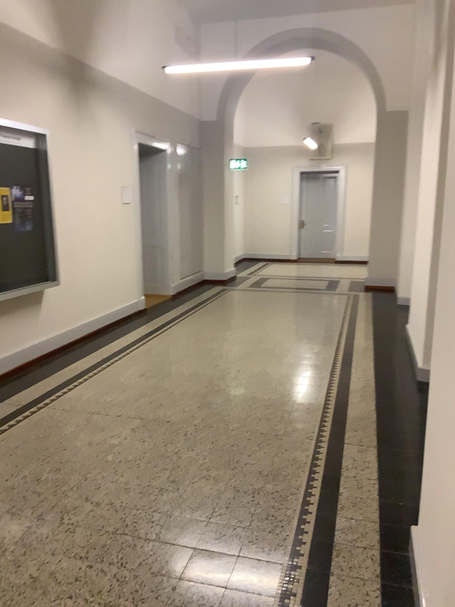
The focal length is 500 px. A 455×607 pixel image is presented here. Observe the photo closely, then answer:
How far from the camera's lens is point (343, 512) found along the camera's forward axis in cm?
249

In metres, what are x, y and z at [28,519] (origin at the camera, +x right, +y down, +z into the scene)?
(-0.96, 1.08, 2.45)

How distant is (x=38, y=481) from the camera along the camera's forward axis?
278 cm

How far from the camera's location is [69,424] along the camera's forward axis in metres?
3.48

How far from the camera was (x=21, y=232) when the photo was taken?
4445mm

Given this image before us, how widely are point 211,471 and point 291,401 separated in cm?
119

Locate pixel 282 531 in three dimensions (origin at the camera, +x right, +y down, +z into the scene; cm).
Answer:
(26, 109, 235)

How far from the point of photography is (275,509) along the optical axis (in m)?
2.51

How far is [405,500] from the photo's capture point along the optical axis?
99.2 inches

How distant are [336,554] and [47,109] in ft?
14.5

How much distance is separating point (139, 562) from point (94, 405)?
1786 millimetres

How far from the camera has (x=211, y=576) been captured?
206 cm

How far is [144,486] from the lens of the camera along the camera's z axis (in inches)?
107

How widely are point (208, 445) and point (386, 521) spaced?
45.9 inches

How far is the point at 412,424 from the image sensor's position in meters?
3.44

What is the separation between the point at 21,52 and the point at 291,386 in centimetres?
370

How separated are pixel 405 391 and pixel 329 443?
3.70 ft

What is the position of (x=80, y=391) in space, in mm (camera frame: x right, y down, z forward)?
(-1176, 760, 4066)
